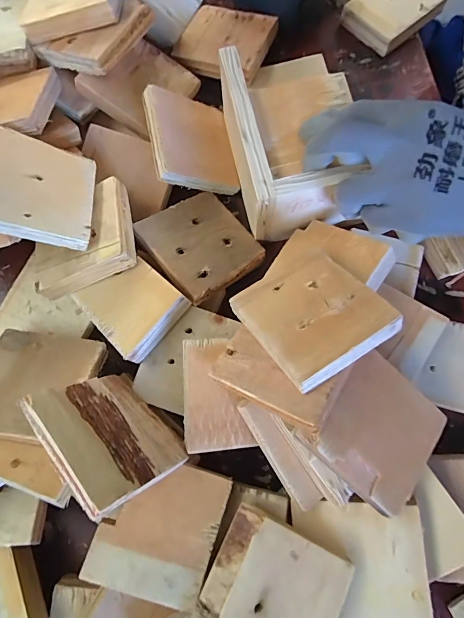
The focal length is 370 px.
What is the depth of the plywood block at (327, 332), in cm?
26.6
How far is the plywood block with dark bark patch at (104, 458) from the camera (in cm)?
27.0
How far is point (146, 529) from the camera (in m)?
0.266
